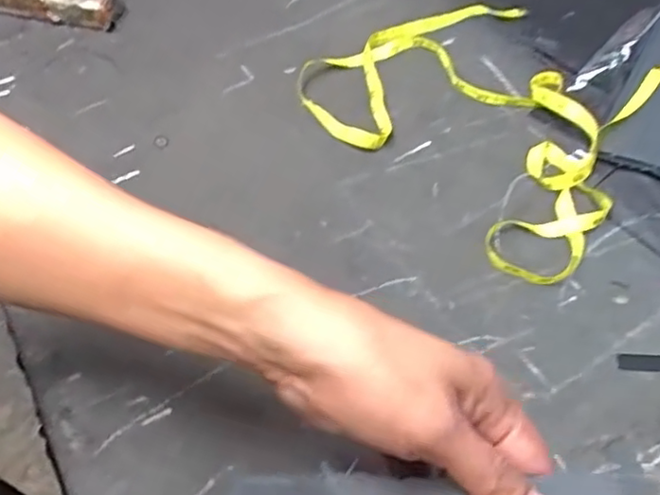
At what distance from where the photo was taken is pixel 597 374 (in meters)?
0.411

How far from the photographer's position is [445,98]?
1.892 feet

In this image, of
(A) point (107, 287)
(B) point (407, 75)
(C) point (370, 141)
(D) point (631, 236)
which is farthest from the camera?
(B) point (407, 75)

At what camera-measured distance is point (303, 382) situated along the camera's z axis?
27.3 cm

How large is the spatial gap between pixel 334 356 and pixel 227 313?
5.2 centimetres

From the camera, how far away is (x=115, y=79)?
63.1cm

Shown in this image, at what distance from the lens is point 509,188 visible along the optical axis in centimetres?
50.7

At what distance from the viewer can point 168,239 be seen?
0.288m

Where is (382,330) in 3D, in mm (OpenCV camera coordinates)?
(22, 35, 264)

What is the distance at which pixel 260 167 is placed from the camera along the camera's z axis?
0.551 meters

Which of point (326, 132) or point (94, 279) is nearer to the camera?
point (94, 279)

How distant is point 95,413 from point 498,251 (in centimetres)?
30.1

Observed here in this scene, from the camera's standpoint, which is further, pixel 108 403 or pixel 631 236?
pixel 631 236

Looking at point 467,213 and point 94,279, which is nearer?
point 94,279

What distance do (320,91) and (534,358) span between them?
30.5cm

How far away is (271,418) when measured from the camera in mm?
406

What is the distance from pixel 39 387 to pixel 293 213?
22.0cm

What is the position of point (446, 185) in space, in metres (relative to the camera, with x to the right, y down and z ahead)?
(0.093, -0.049, 0.512)

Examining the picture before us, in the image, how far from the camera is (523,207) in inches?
19.32

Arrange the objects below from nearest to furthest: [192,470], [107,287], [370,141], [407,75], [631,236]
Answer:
[107,287] < [192,470] < [631,236] < [370,141] < [407,75]

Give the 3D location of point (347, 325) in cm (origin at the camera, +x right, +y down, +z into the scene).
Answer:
(0.7, 3.2, 26.2)

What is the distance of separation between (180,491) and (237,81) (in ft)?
1.274

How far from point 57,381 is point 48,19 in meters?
0.427
